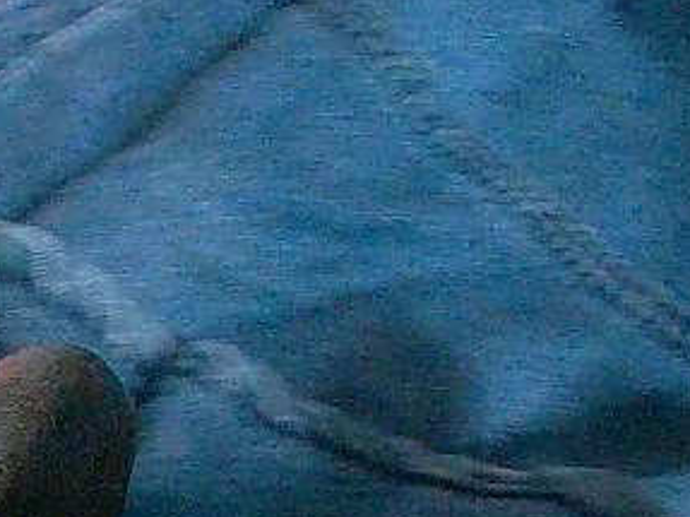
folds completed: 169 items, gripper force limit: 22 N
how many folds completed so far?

169 items

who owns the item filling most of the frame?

Can't tell who owns it from a photo.

Camera-to-spot at pixel [145, 186] range? Measure in cm.

It's 18 cm away.

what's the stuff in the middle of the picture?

It's blue denim-looking fabric with seams, probably part of a garment.

Checking: how far is the blue denim garment at [470, 383] from my camera right now? Measure in cm.

Roughly 15 cm from the viewpoint.

Give me the direct distance from the spot at pixel [205, 414] to the blue denim garment at [470, 383]. Measure in cm.

Close to 4 cm.

Checking: how far is the spot at pixel [205, 414] from my camera right now? Measure in cm.

Roughly 15 cm.

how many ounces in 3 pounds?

48 ounces

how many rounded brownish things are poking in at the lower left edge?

There's just one.

